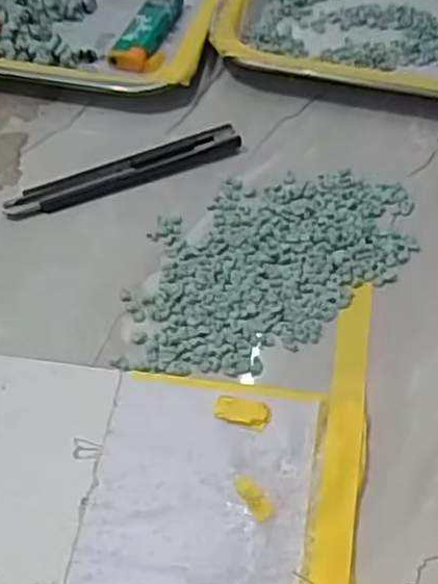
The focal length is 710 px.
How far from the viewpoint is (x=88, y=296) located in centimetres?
35.7

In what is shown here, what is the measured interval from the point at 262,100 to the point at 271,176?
0.08 metres

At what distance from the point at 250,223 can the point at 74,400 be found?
0.455 ft

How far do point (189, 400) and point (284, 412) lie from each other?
0.140ft

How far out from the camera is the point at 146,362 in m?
0.33

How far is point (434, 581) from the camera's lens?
0.26 meters

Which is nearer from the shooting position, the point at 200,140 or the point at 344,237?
the point at 344,237

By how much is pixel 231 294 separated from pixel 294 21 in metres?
0.26

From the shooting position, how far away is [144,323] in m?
0.35

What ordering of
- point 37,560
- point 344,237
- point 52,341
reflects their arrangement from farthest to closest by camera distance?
point 344,237 > point 52,341 > point 37,560

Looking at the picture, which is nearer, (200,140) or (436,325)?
(436,325)

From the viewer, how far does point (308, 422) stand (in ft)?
0.99

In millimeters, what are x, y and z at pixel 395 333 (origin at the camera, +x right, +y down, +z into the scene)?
(86, 21, 340)

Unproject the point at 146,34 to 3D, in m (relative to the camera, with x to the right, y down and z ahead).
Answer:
(-0.046, -0.162, 0.495)

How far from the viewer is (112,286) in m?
0.36

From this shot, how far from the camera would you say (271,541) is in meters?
0.27

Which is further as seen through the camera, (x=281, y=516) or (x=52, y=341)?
(x=52, y=341)

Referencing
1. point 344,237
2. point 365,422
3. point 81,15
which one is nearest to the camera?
point 365,422

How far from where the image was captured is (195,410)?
12.13 inches

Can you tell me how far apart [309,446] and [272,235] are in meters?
0.13

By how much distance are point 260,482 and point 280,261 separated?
5.02 inches

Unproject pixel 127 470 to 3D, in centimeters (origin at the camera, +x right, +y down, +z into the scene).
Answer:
(-3.8, 7.5, 29.0)

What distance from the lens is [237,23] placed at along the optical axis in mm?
506
